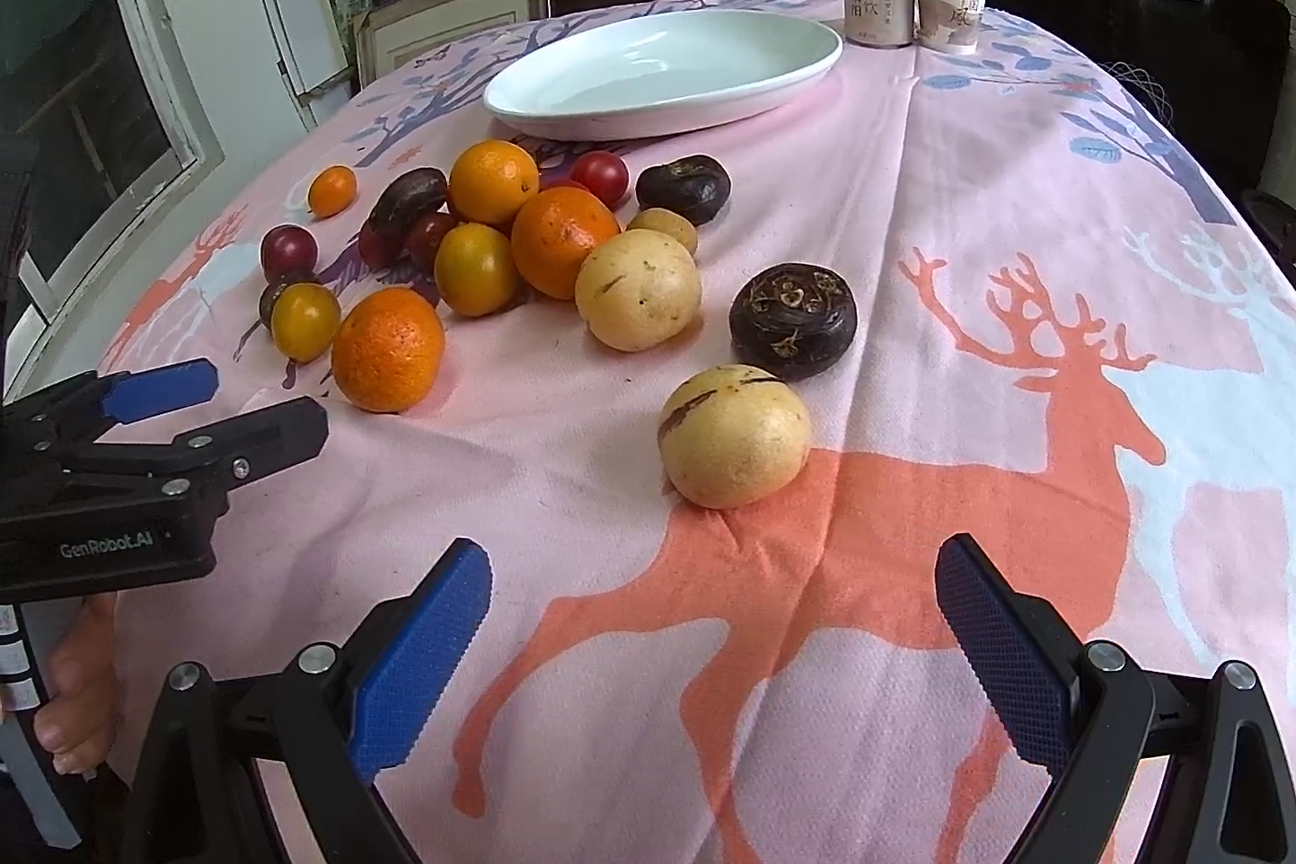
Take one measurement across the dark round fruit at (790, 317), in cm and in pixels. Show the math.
Real span ≈ 3.9 cm
Edge pixels: (738, 295), (849, 342)
Span in pixels = √((849 - 738)² + (342 - 295)²) = 121 px
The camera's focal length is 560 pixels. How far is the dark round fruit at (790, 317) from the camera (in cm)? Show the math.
Depth = focal length · real span / span in pixels = 560 · 3.9 / 121 = 18.0 cm
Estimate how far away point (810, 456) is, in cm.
16.0
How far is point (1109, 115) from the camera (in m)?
0.282
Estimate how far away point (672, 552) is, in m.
0.144
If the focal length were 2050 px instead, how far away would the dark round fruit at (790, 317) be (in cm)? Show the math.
Depth = focal length · real span / span in pixels = 2050 · 3.9 / 121 = 66.1 cm
